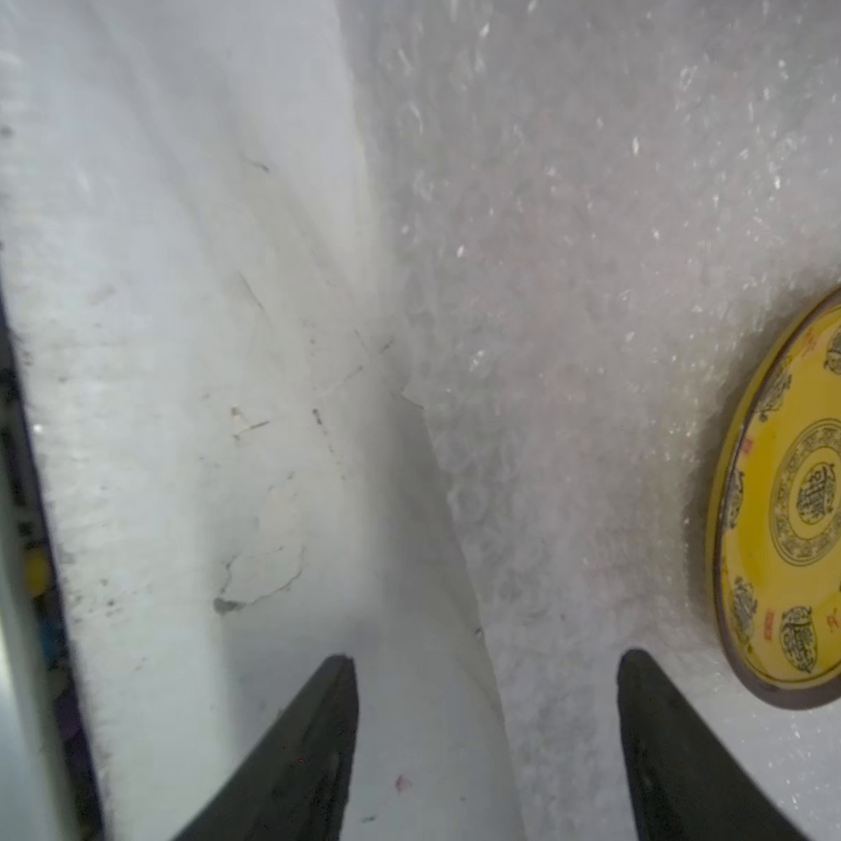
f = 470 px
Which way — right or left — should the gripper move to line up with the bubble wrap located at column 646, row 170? right
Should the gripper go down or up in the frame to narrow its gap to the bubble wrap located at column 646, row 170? up
